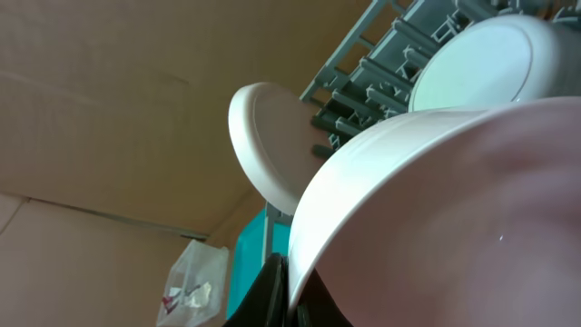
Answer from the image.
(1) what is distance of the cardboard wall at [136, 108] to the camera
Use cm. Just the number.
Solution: 60.9
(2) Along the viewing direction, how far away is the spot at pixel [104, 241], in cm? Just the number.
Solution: 110.2
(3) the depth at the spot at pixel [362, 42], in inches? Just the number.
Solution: 15.0
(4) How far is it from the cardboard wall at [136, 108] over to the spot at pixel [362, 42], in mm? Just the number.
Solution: 473
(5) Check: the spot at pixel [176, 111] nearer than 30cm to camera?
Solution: nope
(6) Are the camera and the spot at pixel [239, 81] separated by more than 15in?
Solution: yep
